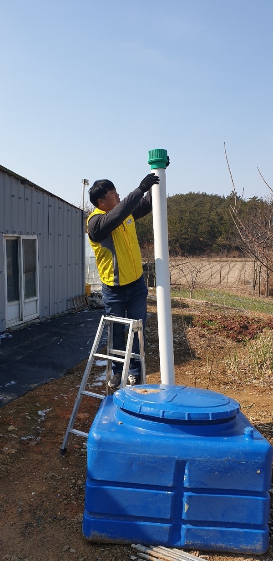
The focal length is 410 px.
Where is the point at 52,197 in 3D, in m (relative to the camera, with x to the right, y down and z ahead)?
(-1.98, -1.96, 9.55)

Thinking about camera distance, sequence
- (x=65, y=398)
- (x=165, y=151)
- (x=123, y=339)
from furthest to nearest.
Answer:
(x=65, y=398) → (x=123, y=339) → (x=165, y=151)

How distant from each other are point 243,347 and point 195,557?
521 centimetres

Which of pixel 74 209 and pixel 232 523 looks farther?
pixel 74 209

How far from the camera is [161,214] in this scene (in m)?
2.94

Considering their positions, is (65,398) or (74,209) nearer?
(65,398)

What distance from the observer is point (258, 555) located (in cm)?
204

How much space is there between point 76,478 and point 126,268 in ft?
5.15

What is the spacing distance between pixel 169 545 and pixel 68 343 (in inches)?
199

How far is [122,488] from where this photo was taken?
2018 mm

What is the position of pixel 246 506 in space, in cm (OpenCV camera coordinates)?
(53, 109, 197)

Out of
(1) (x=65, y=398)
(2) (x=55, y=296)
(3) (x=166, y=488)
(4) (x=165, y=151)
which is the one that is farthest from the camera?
(2) (x=55, y=296)

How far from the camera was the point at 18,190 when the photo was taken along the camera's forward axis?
7996 millimetres

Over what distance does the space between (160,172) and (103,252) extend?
80 centimetres

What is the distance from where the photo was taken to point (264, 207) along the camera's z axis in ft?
61.2

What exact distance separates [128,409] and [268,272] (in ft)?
51.0

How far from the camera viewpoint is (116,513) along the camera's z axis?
6.68 feet

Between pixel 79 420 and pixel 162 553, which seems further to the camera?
pixel 79 420

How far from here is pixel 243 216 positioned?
24.8 metres

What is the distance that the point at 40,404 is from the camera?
4262 mm

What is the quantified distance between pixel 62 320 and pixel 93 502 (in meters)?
7.18

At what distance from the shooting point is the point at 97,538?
2.09 metres

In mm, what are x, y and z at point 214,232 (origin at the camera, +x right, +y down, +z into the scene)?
(7492, -4582, 38875)
